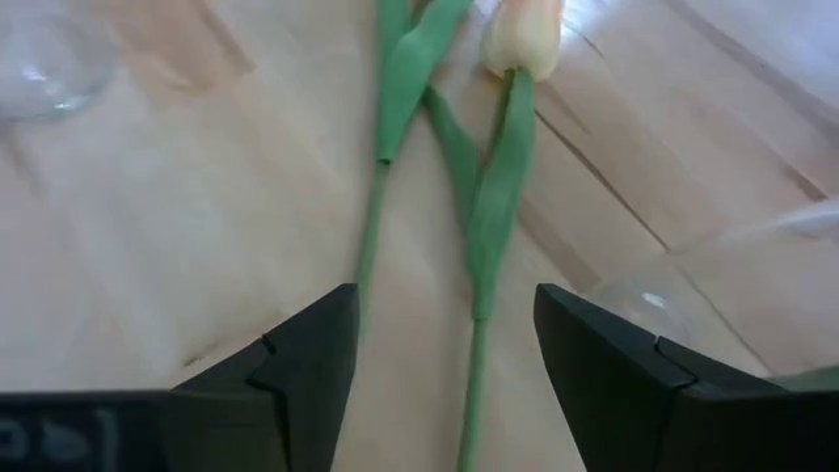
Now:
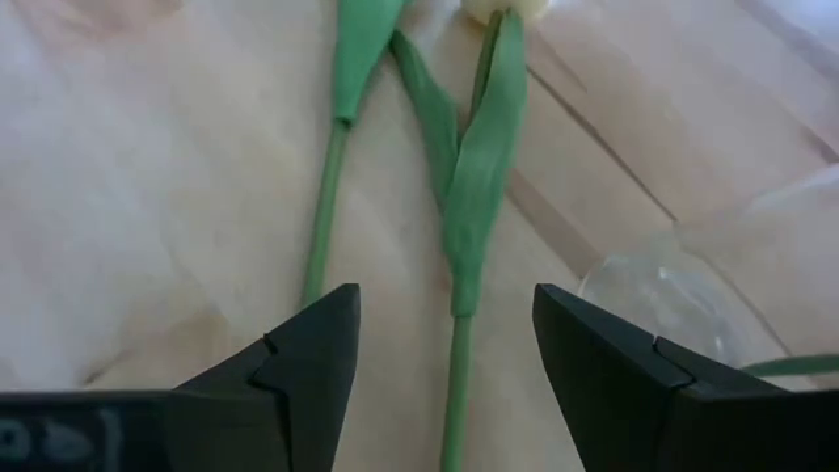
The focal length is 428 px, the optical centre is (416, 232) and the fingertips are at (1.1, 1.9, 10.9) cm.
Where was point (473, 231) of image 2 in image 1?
[491, 250]
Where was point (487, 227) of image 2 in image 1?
[501, 247]
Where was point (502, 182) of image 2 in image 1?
[517, 214]
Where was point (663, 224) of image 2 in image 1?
[656, 251]
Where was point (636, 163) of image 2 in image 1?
[633, 198]
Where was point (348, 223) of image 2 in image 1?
[387, 245]
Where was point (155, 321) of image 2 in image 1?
[238, 319]
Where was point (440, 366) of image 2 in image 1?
[460, 364]
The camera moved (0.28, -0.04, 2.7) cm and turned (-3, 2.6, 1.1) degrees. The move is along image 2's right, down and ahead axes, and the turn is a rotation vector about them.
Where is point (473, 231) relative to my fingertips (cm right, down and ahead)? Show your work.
Match in image 1: (491, 250)
Lens distortion: small
Corrected for the turn = (491, 250) rotated by (3, -2.6, -1.1) degrees = (471, 226)
Disparity in y = 226 - 231 = -5 px, too small to triangulate
Depth by eye ≈ 12.3 cm
Right of the camera = (x - centre x) × depth / focal length = (473 - 416) × 12.3 / 428 = 1.6 cm
Down from the camera = (y - centre y) × depth / focal length = (231 - 232) × 12.3 / 428 = 0.0 cm
Offset = (right, down, depth) - fingertips = (1.6, 0.0, 12.3) - (1.1, 1.9, 10.9) = (0.5, -1.9, 1.4) cm
Between the fingers? no
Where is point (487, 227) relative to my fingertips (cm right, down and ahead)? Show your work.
Match in image 1: (501, 247)
Lens distortion: small
Corrected for the turn = (501, 247) rotated by (3, -2.6, -1.1) degrees = (481, 223)
Disparity in x = 481 - 487 = -6 px, too small to triangulate
Depth by eye ≈ 12.5 cm
Right of the camera = (x - centre x) × depth / focal length = (487 - 416) × 12.5 / 428 = 2.1 cm
Down from the camera = (y - centre y) × depth / focal length = (227 - 232) × 12.5 / 428 = -0.1 cm
Offset = (right, down, depth) - fingertips = (2.1, -0.1, 12.5) - (1.1, 1.9, 10.9) = (1.0, -2.0, 1.6) cm
Between the fingers? no
